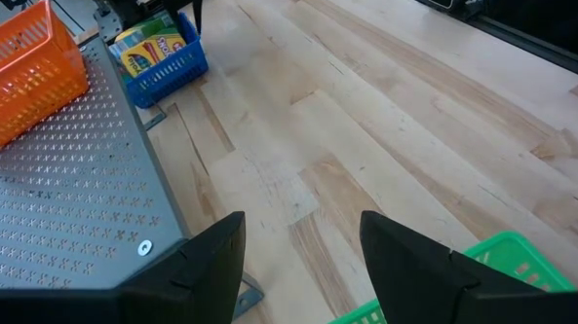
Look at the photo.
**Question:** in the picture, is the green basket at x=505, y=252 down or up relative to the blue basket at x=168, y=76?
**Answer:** Down

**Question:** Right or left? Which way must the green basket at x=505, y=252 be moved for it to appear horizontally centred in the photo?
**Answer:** Left

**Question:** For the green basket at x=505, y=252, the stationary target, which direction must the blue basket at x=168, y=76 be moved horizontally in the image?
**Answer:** Right

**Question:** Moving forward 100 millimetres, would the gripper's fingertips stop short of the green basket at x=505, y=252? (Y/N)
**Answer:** N

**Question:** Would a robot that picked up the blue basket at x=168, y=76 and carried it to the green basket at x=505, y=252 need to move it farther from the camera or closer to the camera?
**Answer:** Closer

